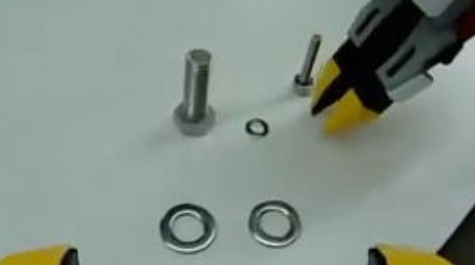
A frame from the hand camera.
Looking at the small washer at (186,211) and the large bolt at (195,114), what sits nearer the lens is the small washer.
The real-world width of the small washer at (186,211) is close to 4 cm.
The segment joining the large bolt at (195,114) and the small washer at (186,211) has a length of 8 cm.
